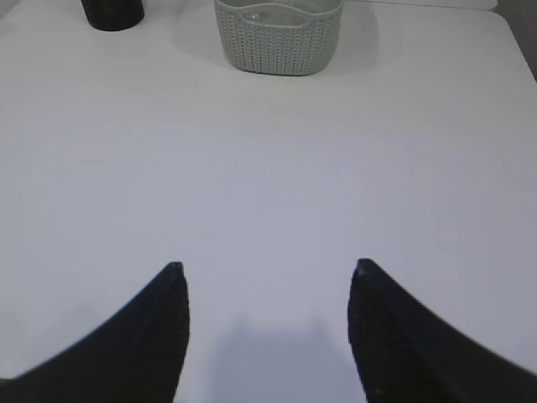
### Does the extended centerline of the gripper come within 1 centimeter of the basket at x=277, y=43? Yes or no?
No.

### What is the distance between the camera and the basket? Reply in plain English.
Approximately 47.8 centimeters.

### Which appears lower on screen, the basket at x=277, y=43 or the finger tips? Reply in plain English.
In the image, the finger tips appear lower than the basket at x=277, y=43.

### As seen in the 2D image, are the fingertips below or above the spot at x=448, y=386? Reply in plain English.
In the 2D image, the fingertips are above the spot at x=448, y=386.

